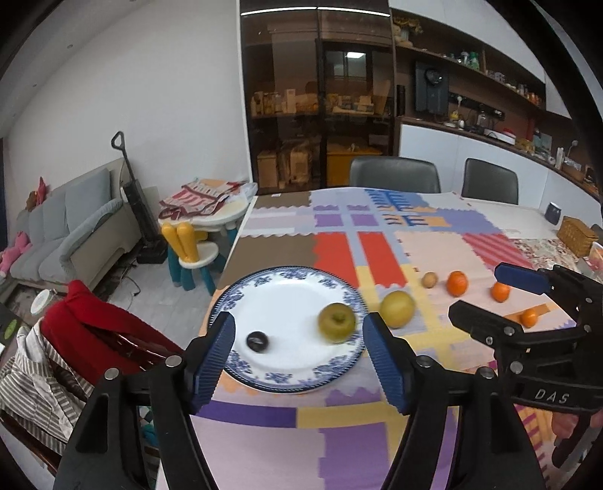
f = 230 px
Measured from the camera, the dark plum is 25.5 centimeters away.
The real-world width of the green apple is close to 4.6 centimeters.
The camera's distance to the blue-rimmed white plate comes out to 35.8 centimeters.
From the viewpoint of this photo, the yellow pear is 26.7 centimeters away.
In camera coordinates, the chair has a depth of 29.7 centimeters.
